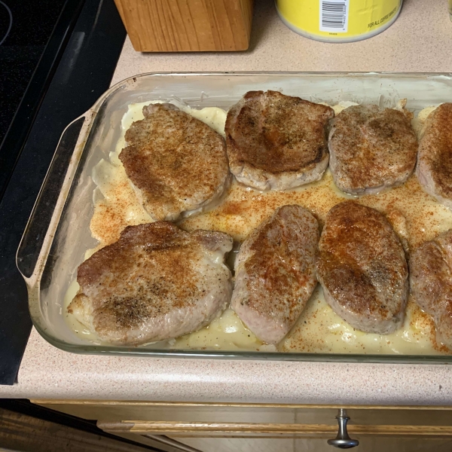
How far off is the metal drawer handle near 343,433 from whoever took this picture, in centimetres?
From where the picture was taken, the metal drawer handle near 343,433 is about 48.0cm away.

camera to the baking dish handle near 52,197 distance pls
(in centimetres)
From the lens, the baking dish handle near 52,197 is about 51.5cm away.

From where this photo was taken, how far away is the spot at pixel 193,310, in centimetres?
In this image, the depth of the spot at pixel 193,310 is roughly 45.1cm.

For this photo, is the spot at pixel 386,104 or the spot at pixel 99,24 closer to the camera?
In this photo, of the spot at pixel 386,104 and the spot at pixel 99,24, the one closer to the camera is the spot at pixel 386,104.

Estimate how far the spot at pixel 195,152 lies from the metal drawer handle near 343,433 in the physical scene. (in centimetres)
distance from the metal drawer handle near 343,433 to the spot at pixel 195,152 is roughly 23.3cm

Is the spot at pixel 195,152 more than 80cm from where the picture was taken? (Y/N)
N

Next, the distance between the spot at pixel 386,104 and the baking dish handle near 52,197. (in centimetres)
Measured point to point, the spot at pixel 386,104 and the baking dish handle near 52,197 are 27.1cm apart.

